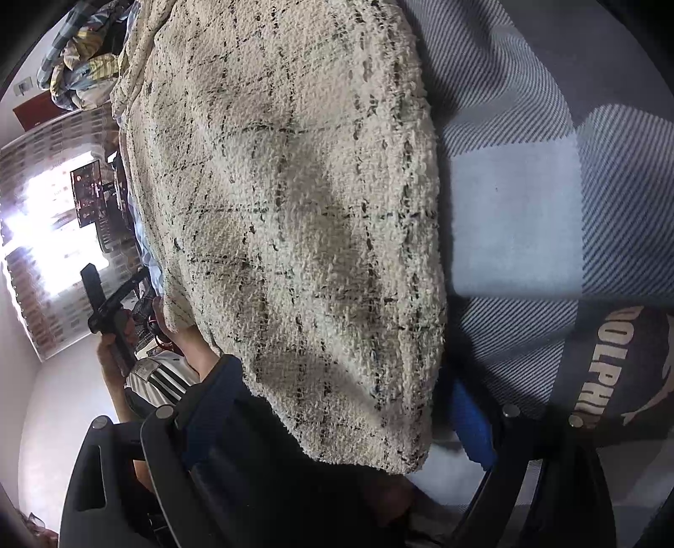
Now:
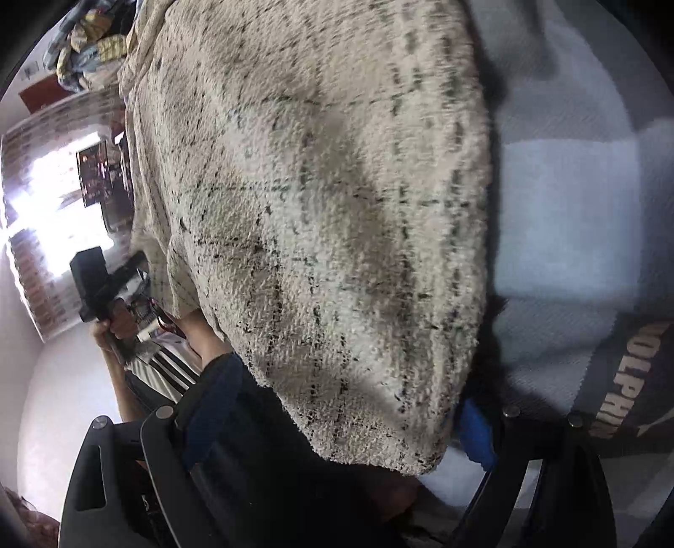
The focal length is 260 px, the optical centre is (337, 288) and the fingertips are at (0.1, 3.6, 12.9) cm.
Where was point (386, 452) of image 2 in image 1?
[371, 451]
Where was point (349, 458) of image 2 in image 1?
[336, 458]
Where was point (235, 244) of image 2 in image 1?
[225, 262]
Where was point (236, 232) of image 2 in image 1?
[225, 250]
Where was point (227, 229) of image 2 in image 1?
[217, 248]
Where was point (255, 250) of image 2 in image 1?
[242, 266]
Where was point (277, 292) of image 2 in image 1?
[263, 304]
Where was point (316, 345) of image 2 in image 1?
[300, 352]
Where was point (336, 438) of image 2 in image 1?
[323, 438]
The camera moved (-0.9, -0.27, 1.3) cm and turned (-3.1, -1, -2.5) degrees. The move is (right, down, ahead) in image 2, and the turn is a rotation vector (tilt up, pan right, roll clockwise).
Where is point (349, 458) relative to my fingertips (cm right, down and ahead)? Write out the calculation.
In image 1: (336, 458)
Lens distortion: large, but it mostly cancels out here
Without the rotation = (336, 458) rotated by (3.1, 1, 2.5) degrees = (334, 438)
Shift in y = 438 - 458 = -20 px
Pixels from centre = 438 - 288 = 150 px
Depth = (focal length * move down - pixels from centre * move ahead) / shift = (260 * (-0.27) - 150 * 1.3) / (-20) = (-70.2 - 195) / (-20) = -265.2 / (-20) = 13.3 cm
Right of the camera ~ 0.7 cm
Down from the camera ~ 10.3 cm
Offset = (right, down, depth) - fingertips = (0.7, 10.3, 13.3) - (0.1, 3.6, 12.9) = (0.6, 6.7, 0.4) cm
Between the fingers? no
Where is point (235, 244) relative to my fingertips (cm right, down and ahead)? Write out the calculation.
In image 1: (225, 262)
Lens distortion: small
Without the rotation = (225, 262) rotated by (3.1, 1, 2.5) degrees = (231, 243)
Shift in x = 231 - 235 = -4 px, too small to triangulate
Depth by eye ~ 14.0 cm
Right of the camera ~ -5.8 cm
Down from the camera ~ -2.5 cm
Offset = (right, down, depth) - fingertips = (-5.8, -2.5, 14.0) - (0.1, 3.6, 12.9) = (-5.9, -6.1, 1.1) cm
Between the fingers? no
